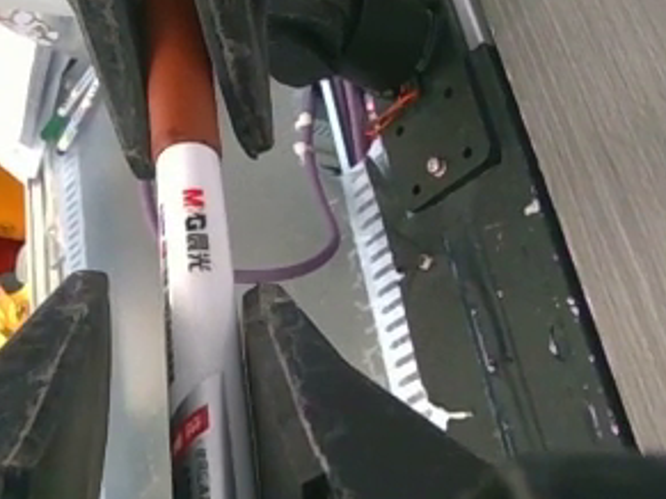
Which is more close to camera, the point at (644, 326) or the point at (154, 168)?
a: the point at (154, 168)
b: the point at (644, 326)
a
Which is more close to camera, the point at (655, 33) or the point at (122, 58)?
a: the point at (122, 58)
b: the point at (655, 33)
a
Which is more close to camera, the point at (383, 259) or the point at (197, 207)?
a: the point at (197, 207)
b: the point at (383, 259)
a
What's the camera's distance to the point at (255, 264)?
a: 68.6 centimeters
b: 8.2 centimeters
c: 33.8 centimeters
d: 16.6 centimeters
a
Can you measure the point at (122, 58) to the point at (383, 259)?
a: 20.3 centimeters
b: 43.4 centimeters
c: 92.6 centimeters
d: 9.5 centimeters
b
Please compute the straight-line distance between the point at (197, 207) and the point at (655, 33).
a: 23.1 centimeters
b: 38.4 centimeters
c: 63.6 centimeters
b
